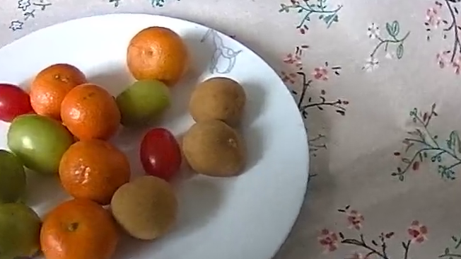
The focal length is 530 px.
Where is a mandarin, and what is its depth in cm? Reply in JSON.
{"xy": [77, 233], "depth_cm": 21.2}
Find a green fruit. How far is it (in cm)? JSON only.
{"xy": [37, 140], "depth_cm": 24.8}
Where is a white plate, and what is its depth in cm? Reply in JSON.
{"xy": [234, 223], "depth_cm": 23.7}
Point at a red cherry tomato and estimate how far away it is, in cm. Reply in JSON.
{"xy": [2, 102], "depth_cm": 27.5}
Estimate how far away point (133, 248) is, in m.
0.232
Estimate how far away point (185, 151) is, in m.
0.252
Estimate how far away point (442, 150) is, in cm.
26.5
